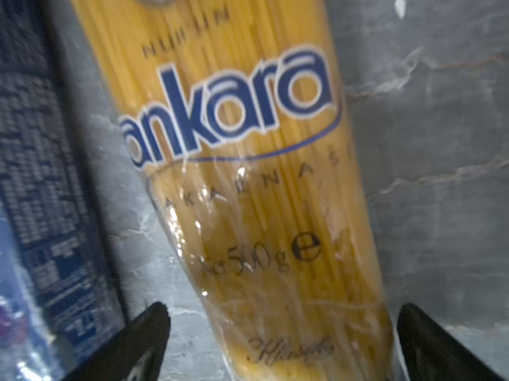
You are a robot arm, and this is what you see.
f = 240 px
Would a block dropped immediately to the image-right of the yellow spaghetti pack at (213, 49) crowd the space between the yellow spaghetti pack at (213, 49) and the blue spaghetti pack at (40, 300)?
no
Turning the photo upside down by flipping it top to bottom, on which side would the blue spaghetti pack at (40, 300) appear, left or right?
left
